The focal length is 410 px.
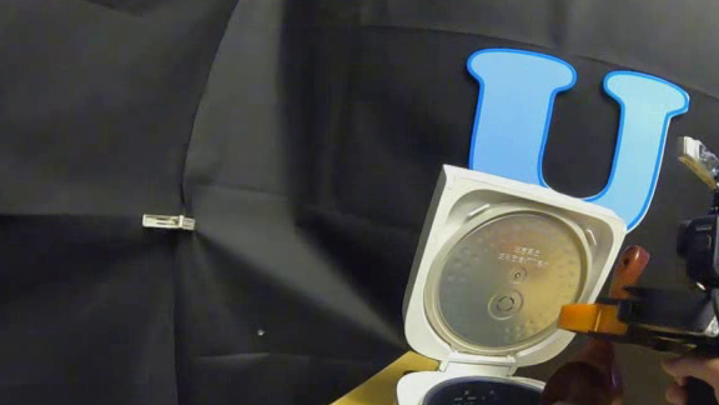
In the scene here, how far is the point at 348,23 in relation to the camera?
0.682m

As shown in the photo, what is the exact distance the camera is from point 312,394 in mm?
779

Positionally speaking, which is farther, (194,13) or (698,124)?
(194,13)

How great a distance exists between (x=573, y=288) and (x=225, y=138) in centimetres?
64.1

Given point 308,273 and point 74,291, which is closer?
point 74,291

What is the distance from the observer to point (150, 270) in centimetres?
62.4

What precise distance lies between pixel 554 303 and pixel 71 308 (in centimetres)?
71.5

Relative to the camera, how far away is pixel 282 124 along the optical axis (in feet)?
2.444

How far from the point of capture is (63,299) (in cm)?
49.1

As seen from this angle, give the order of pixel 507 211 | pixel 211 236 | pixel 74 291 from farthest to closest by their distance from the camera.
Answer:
pixel 211 236
pixel 74 291
pixel 507 211

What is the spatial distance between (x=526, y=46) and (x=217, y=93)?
542 mm

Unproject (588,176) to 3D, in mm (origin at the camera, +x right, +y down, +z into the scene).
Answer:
(329, -53, 512)

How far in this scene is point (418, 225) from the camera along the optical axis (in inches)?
25.49

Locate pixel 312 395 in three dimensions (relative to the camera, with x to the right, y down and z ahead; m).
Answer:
(-0.111, 0.477, 0.779)

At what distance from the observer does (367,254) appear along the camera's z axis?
0.707 metres

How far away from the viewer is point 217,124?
0.706 meters

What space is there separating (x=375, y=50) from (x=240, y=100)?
271 millimetres

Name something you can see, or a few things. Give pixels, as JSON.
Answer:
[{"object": "red-brown wooden spoon", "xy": [583, 389]}]
